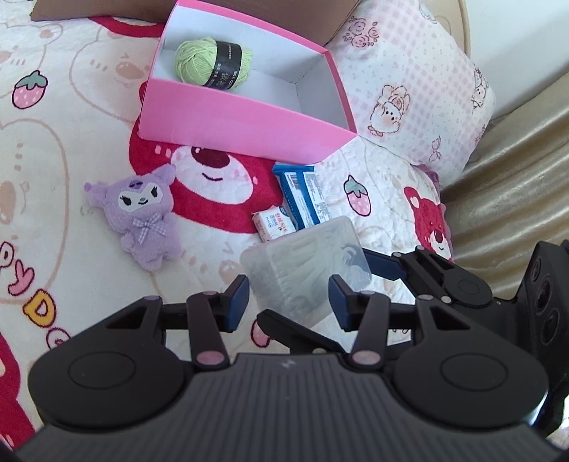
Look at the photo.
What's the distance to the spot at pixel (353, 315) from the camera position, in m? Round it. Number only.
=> 0.10
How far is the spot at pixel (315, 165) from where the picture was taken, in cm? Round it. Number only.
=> 45
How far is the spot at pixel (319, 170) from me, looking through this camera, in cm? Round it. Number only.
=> 45
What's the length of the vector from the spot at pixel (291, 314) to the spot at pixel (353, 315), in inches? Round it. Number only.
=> 2
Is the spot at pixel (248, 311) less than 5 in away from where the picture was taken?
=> No.
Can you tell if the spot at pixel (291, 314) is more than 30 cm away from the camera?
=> No.
